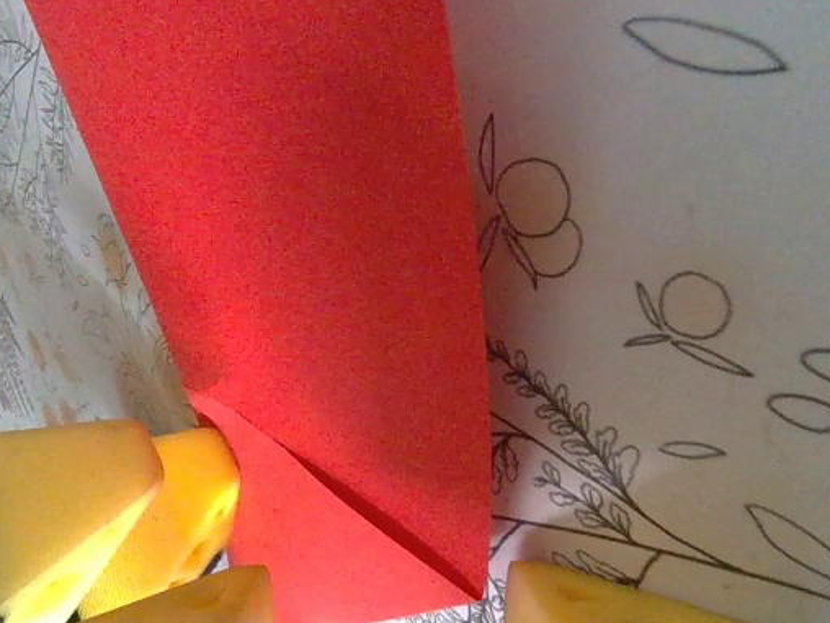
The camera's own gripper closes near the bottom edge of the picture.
the red paper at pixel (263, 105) L-R distance from jaws: Left by 1.8 cm.
the red paper depth along approach from the fingertips: 2.8 cm.
Gripper-view vertical move to the red paper: Up.
